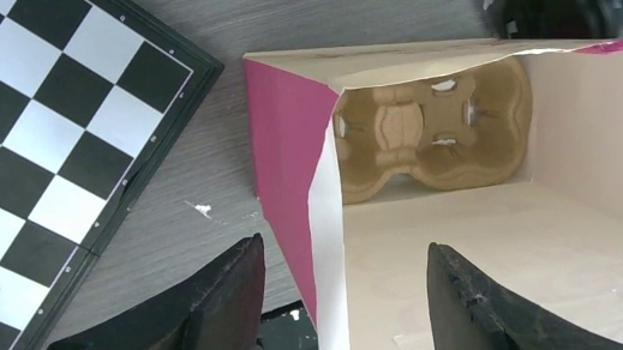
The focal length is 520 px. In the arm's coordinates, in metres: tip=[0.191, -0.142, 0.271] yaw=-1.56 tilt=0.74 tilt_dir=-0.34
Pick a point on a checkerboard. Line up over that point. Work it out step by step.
Checkerboard: pixel (25, 90)
Spot straight below the gripper: (342, 247)
Offset right in the picture ≈ -0.138 m
Offset up in the picture ≈ 0.044 m
Picture right, in the arm's axes = (cos(yaw), sin(yaw)) = (cos(-1.56), sin(-1.56)) = (0.011, -1.000)
Picture up, in the arm's axes = (-sin(yaw), cos(yaw)) = (1.000, 0.011)
Move = offset right · picture right + offset up · picture up = -0.138 · (0.011, -1.000) + 0.044 · (1.000, 0.011) = (0.042, 0.138) m
Target = tip + move = (0.191, -0.142) + (0.042, 0.138) = (0.233, -0.004) m
Length of the move = √(0.042² + 0.138²) = 0.144 m
Already lined up (within 0.02 m)? 0.144 ≥ 0.02, so no
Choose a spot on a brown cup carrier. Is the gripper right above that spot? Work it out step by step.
Brown cup carrier: pixel (439, 130)
Spot straight below the gripper: (342, 247)
Offset right in the picture ≈ 0.145 m
Offset up in the picture ≈ 0.014 m
Picture right, in the arm's axes = (cos(yaw), sin(yaw)) = (cos(-1.56), sin(-1.56)) = (0.011, -1.000)
Picture up, in the arm's axes = (-sin(yaw), cos(yaw)) = (1.000, 0.011)
Move = offset right · picture right + offset up · picture up = 0.145 · (0.011, -1.000) + 0.014 · (1.000, 0.011) = (0.016, -0.145) m
Target = tip + move = (0.191, -0.142) + (0.016, -0.145) = (0.207, -0.287) m
Length of the move = √(0.016² + (-0.145)²) = 0.146 m
Lined up (within 0.02 m)? 0.146 ≥ 0.02, so no
